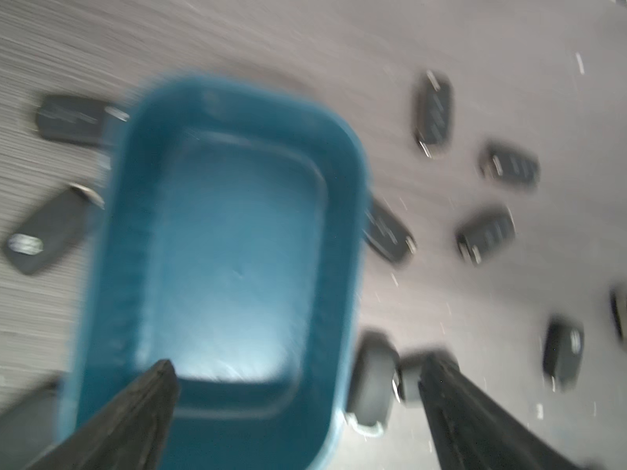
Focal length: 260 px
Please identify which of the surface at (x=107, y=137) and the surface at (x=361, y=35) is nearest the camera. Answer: The surface at (x=107, y=137)
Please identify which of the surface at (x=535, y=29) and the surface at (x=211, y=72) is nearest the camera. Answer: The surface at (x=211, y=72)
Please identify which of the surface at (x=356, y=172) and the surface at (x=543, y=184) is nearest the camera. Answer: The surface at (x=356, y=172)
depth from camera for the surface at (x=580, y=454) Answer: About 33.6 cm
